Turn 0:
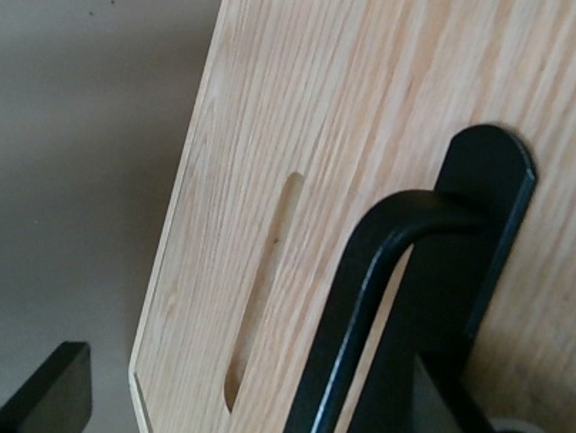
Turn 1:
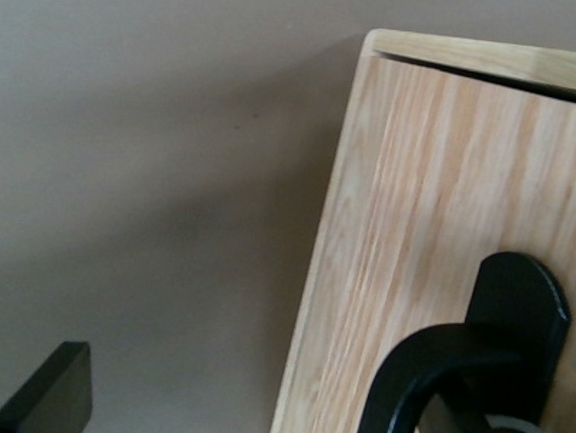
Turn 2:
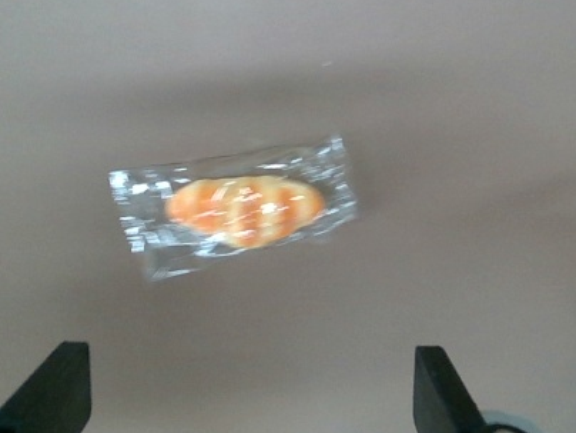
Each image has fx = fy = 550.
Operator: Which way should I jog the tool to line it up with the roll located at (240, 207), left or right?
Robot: left
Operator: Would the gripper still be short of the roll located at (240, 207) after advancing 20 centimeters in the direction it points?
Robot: yes
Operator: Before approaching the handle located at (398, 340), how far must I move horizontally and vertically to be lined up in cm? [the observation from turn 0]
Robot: 4.4 centimeters to the right, 0.2 centimeters down
